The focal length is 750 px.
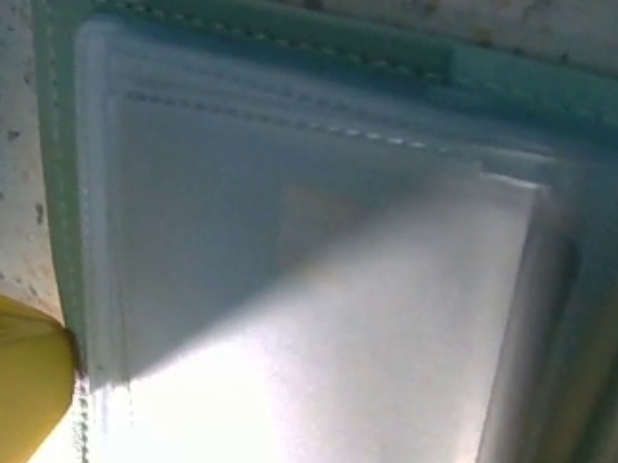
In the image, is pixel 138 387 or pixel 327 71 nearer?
pixel 327 71

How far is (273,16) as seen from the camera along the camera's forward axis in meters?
0.089

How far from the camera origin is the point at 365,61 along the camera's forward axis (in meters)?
0.082

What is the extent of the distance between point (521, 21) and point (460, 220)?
0.020 metres

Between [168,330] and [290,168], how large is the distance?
34 mm

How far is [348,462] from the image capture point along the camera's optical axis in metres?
0.092

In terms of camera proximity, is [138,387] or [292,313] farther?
[138,387]

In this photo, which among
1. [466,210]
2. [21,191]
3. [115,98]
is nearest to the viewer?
[466,210]

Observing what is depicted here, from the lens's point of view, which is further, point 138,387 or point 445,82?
point 138,387

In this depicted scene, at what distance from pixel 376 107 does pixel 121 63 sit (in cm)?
3.4

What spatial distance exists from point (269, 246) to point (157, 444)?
47 millimetres

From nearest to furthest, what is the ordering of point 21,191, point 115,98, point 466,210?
point 466,210
point 115,98
point 21,191

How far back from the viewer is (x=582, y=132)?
7.0cm

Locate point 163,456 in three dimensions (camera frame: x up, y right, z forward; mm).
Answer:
(-36, -23, 115)

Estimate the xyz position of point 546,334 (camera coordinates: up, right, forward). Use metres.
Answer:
(-0.010, 0.023, 0.074)

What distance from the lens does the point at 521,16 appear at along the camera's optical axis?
2.95 inches

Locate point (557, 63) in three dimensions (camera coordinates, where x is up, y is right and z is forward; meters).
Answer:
(0.016, 0.023, 0.074)

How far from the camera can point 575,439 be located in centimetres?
7.8

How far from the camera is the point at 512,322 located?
0.075 m

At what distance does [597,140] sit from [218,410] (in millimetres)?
61

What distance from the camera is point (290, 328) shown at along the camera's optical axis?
9.0 cm

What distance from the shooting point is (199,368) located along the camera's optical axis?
102 mm

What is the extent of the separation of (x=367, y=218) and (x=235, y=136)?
18 millimetres
